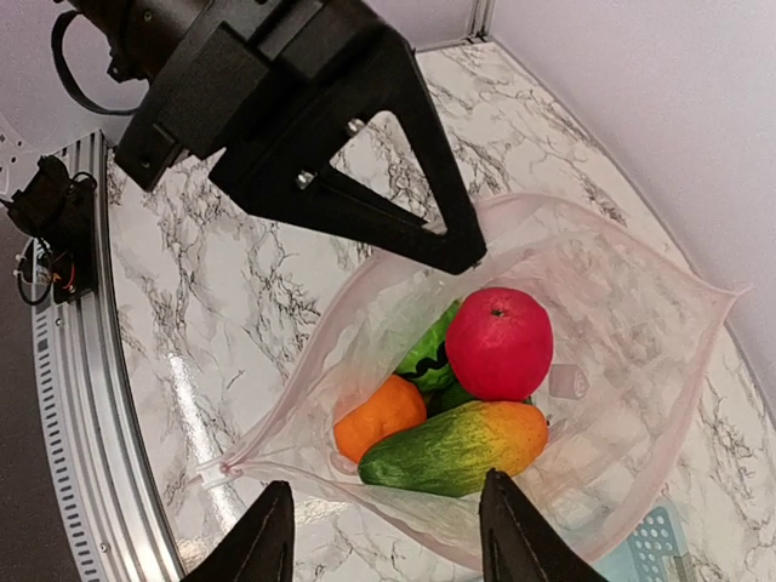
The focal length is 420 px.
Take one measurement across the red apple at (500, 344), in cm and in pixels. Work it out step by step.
Physical size ≈ 6.9 cm
Opposite edges: (446, 344), (552, 344)
Size in pixels = 552 - 446 = 106 px
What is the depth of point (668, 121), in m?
0.442
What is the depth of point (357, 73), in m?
0.096
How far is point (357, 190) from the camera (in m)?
0.142
